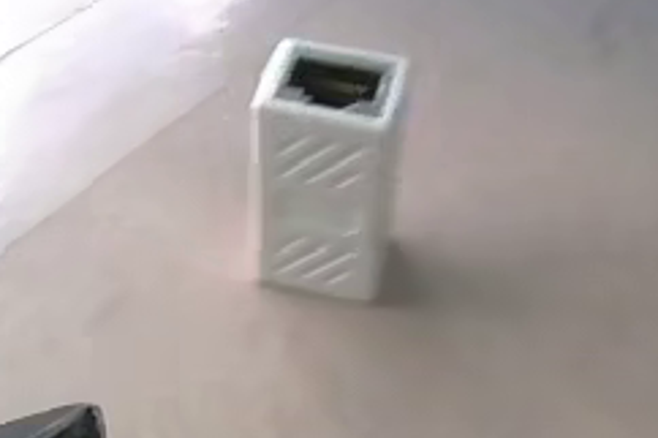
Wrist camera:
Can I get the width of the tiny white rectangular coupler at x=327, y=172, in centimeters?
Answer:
2.1 centimeters.
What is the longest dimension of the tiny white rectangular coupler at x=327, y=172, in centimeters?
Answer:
3.7 centimeters.
